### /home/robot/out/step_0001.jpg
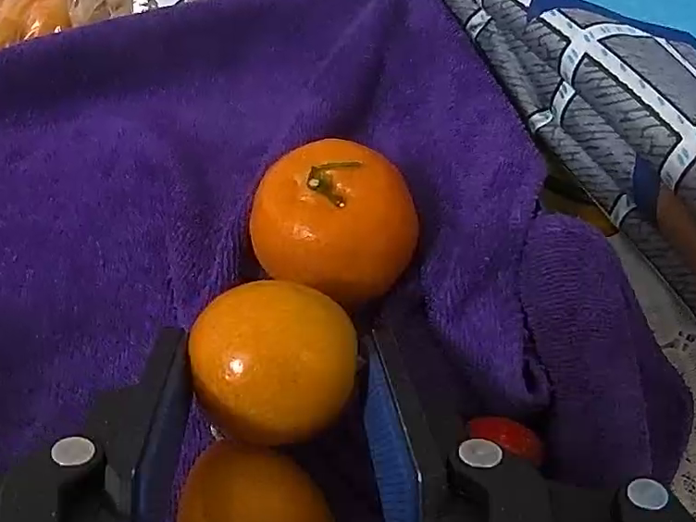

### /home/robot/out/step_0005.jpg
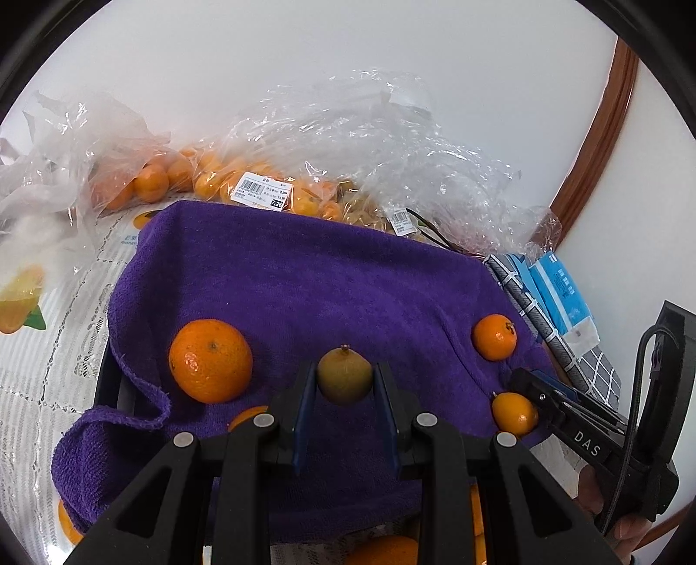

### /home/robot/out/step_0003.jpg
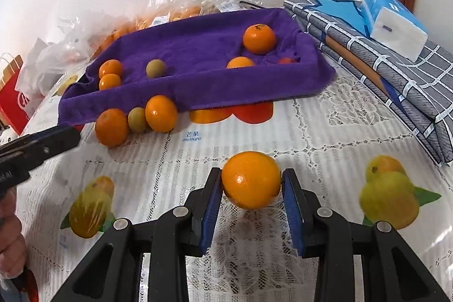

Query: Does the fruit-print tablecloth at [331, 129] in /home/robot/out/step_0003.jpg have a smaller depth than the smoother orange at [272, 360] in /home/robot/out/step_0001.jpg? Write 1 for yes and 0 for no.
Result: 0
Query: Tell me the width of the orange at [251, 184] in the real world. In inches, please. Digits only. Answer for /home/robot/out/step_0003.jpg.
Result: 1.3
